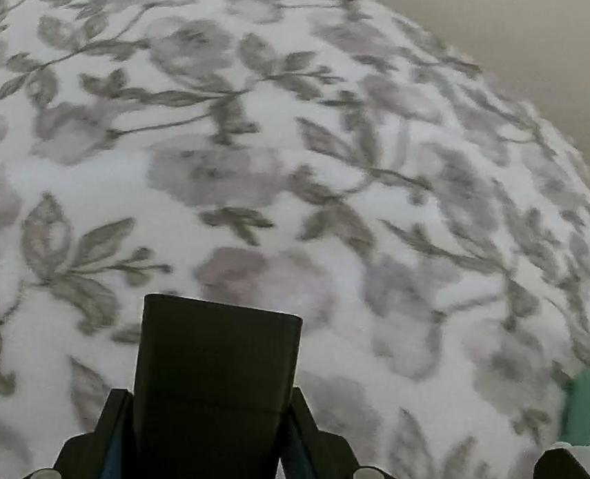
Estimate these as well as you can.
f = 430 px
<question>Now determine: point 327,299 or point 172,317, which is farther from the camera?
1. point 172,317
2. point 327,299</question>
<answer>2. point 327,299</answer>
<question>What distance separates point 51,201 from the camera?
1. 190 millimetres
2. 52 millimetres
3. 80 millimetres
4. 123 millimetres</question>
<answer>1. 190 millimetres</answer>
<question>Please tell me the depth of point 154,183 as seen from the camera.
1. 212 millimetres
2. 377 millimetres</question>
<answer>1. 212 millimetres</answer>
<question>Camera distance of point 458,473?
1. 190 millimetres
2. 34 millimetres
3. 60 millimetres
4. 107 millimetres</question>
<answer>1. 190 millimetres</answer>
<question>the depth at point 438,451?
1. 192 millimetres
2. 866 millimetres
3. 408 millimetres
4. 91 millimetres</question>
<answer>1. 192 millimetres</answer>
